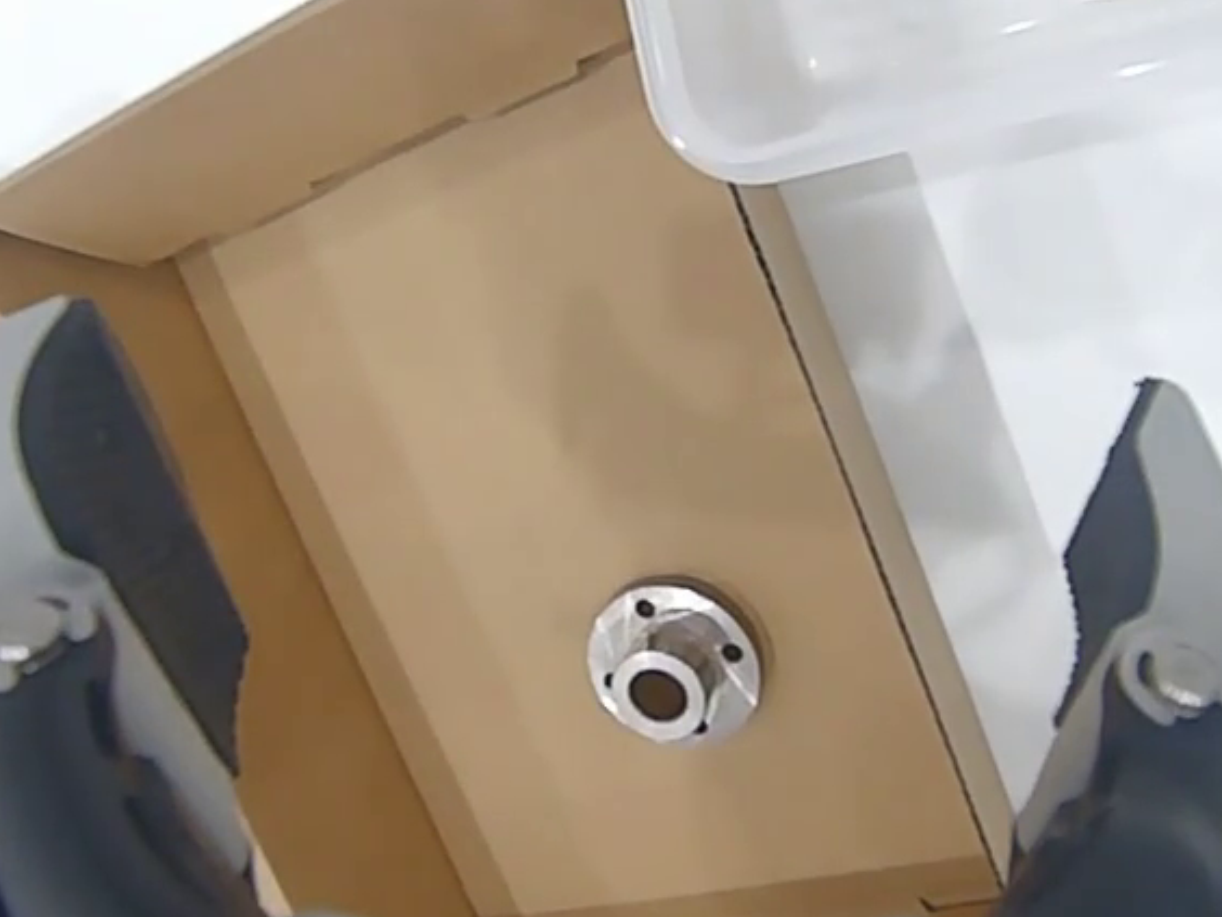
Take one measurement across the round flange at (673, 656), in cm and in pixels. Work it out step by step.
Actual span ≈ 4.8 cm
Edge pixels: (653, 579), (696, 741)
Span in the image = √((696 − 653)² + (741 − 579)²) = 168 px
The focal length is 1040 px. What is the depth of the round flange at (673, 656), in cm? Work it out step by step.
Distance from the camera = focal length × actual span ÷ span in the image = 1040 × 4.8 ÷ 168 = 29.7 cm
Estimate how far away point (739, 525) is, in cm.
30.6
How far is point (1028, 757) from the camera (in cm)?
29.9
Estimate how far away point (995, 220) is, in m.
0.267
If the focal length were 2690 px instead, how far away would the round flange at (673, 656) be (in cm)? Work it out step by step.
Distance from the camera = focal length × actual span ÷ span in the image = 2690 × 4.8 ÷ 168 = 76.9 cm
